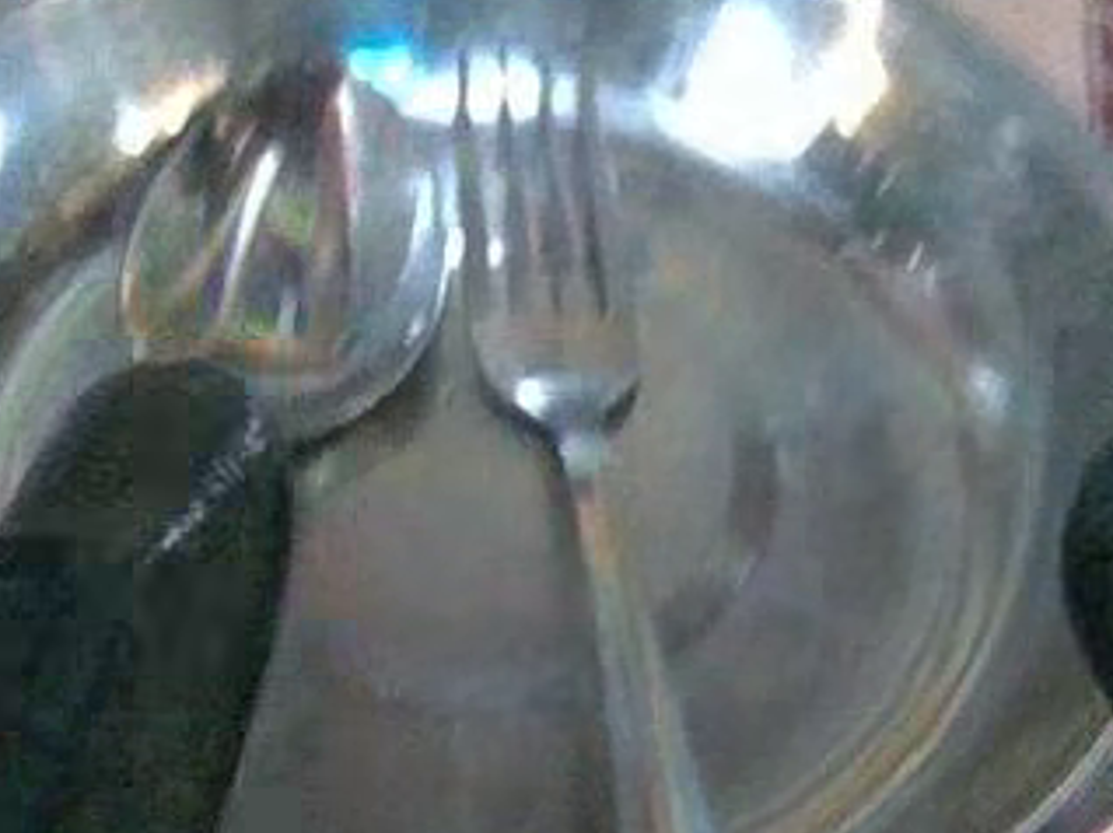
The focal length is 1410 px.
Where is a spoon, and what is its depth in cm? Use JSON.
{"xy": [218, 253], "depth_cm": 17.8}
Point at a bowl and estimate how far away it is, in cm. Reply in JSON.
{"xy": [911, 288], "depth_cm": 18.8}
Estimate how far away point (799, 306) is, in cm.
18.9
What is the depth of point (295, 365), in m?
0.172
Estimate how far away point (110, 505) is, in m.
0.080
